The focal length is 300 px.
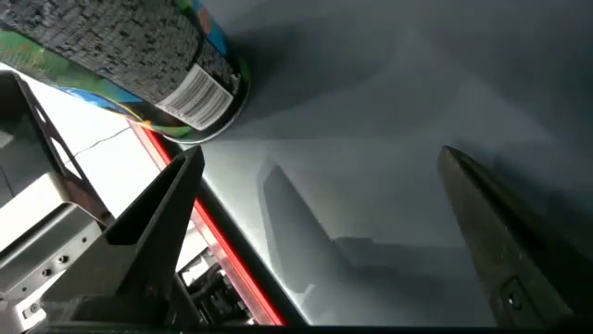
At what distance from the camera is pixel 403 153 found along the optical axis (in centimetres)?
13.9

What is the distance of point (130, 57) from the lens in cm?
10.5

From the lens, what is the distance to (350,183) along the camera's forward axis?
0.465 ft

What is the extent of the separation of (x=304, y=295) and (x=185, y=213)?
0.219 feet

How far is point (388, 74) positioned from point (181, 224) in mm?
116

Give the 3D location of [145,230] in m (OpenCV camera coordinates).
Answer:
(-0.040, 0.017, 0.082)

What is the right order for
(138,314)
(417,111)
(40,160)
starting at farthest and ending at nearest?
(40,160)
(417,111)
(138,314)

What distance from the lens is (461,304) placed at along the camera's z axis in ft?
0.396

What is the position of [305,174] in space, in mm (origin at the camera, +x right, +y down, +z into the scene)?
(5, 4, 148)

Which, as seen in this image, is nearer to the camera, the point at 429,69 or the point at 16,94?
the point at 429,69

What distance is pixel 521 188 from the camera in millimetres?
125

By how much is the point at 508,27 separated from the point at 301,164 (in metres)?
0.115

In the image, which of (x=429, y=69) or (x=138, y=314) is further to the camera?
(x=429, y=69)

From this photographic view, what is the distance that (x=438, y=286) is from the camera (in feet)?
0.407

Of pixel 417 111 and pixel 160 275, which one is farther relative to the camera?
pixel 417 111

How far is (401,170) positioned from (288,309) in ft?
0.266

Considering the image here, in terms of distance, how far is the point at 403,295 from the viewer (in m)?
0.127

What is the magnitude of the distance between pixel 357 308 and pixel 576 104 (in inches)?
4.93

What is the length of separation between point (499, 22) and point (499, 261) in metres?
0.115

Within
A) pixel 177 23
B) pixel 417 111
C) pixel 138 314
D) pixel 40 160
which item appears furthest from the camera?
pixel 40 160

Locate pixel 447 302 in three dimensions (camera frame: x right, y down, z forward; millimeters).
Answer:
(62, 55, 122)

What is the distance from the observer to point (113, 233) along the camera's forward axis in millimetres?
82

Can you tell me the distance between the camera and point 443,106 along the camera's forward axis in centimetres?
13.9
